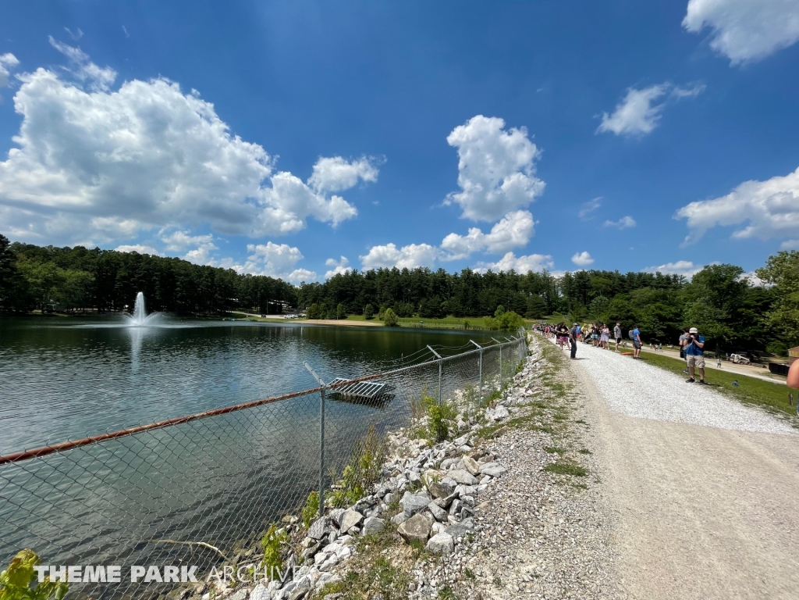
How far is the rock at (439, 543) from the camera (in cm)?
370.1
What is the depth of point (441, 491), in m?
4.996
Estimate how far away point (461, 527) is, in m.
3.965
